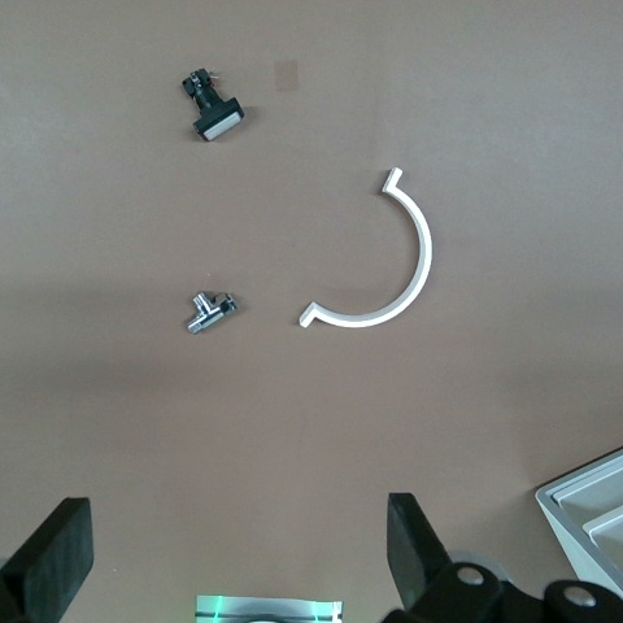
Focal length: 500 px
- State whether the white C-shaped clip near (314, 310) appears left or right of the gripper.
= right
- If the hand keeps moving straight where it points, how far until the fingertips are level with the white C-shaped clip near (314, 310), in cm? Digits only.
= 40
